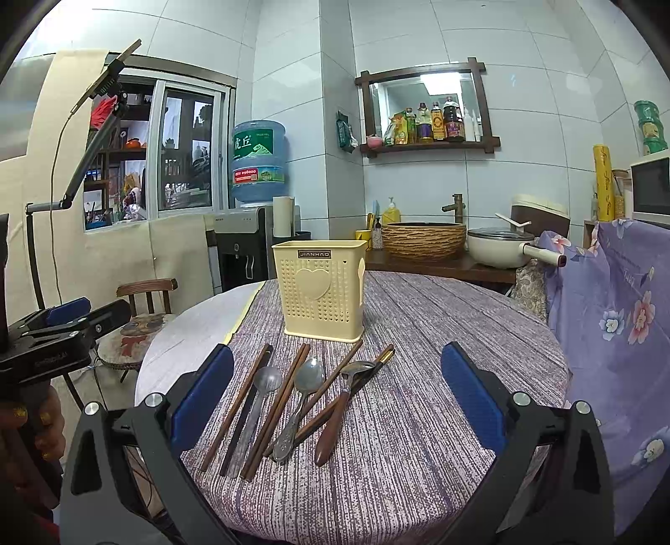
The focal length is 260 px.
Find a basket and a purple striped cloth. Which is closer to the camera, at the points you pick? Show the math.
Basket: at (319, 275), depth ≈ 38.6 cm
Purple striped cloth: at (408, 460), depth ≈ 17.2 cm
Compare the depths: 17.2 < 38.6
Closer to the camera: purple striped cloth
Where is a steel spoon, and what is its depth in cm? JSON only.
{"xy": [310, 373], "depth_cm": 29.9}
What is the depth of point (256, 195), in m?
1.08
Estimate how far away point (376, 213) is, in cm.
138.6
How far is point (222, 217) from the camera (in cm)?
107.6
